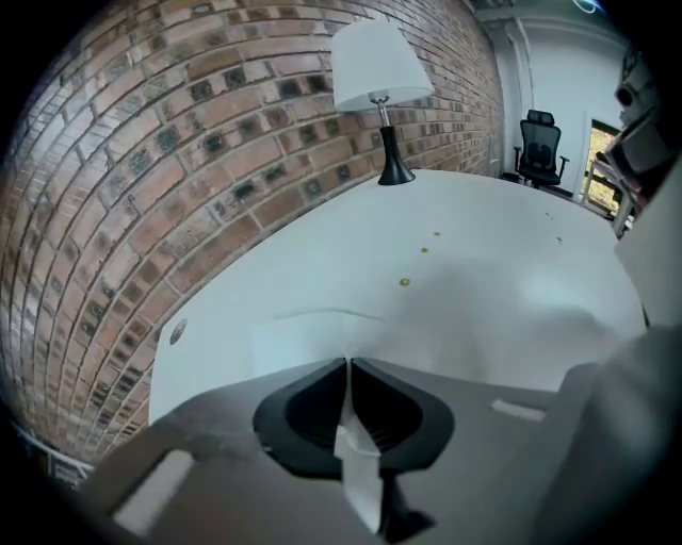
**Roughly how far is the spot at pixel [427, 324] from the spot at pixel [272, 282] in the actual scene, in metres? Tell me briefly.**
Just about 0.199 m.

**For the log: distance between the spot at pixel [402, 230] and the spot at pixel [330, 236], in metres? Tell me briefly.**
Somewhere around 0.112 m.

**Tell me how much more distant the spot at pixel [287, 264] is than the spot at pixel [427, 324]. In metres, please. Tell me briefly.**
It's 0.122 m deeper.

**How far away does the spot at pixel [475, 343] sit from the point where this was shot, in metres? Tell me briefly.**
That's 0.094 m.

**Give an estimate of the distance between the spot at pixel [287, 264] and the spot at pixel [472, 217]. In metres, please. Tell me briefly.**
I'd say 0.284 m.

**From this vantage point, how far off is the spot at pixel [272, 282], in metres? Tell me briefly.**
0.218 m or so.

